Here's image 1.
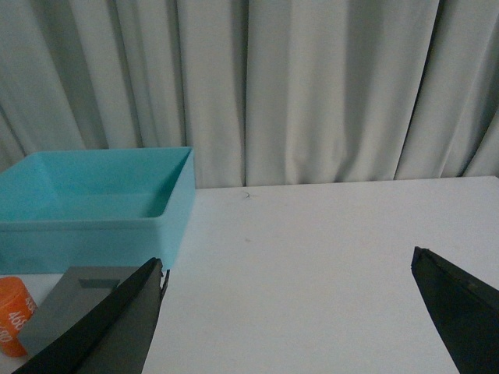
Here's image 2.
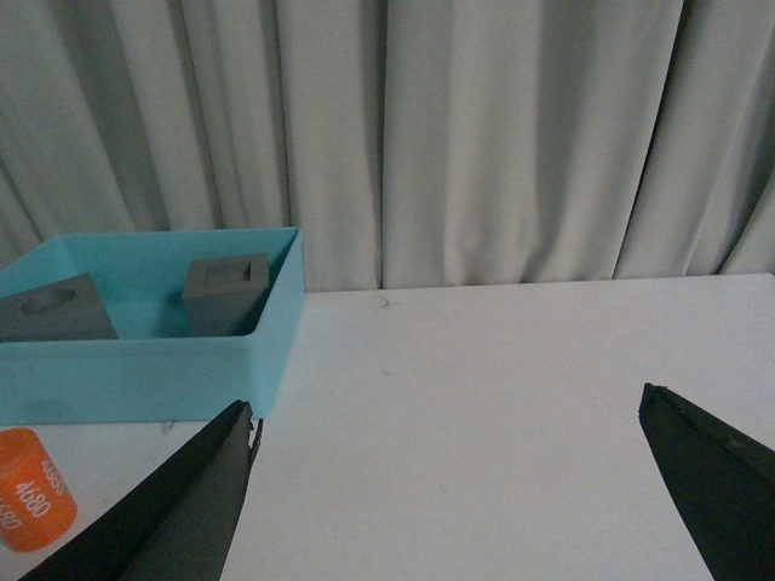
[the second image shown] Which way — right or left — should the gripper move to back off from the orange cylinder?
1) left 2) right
2
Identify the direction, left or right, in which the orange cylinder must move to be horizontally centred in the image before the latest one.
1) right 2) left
1
